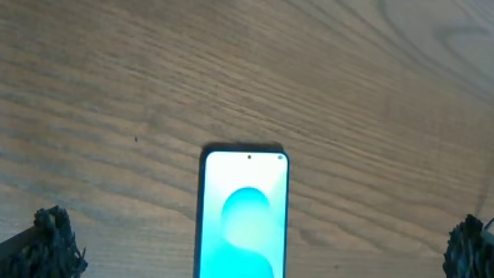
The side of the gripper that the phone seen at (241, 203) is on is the left.
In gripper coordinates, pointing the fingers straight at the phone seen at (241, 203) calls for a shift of 0.5 in left and 5.1 in down.
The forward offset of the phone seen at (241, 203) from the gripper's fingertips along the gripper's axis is 6.6 in.
